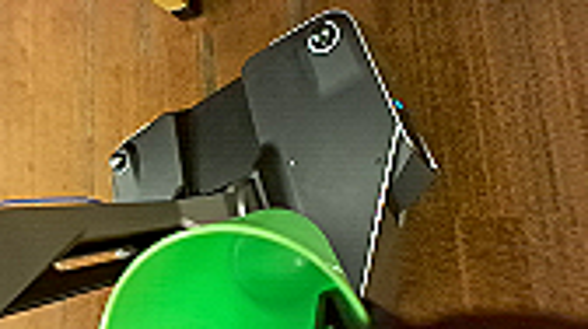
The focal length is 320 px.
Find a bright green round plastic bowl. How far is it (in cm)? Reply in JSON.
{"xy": [236, 281], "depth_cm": 17.4}
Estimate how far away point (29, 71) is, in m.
1.500
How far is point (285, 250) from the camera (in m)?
0.175
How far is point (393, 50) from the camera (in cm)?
73.0
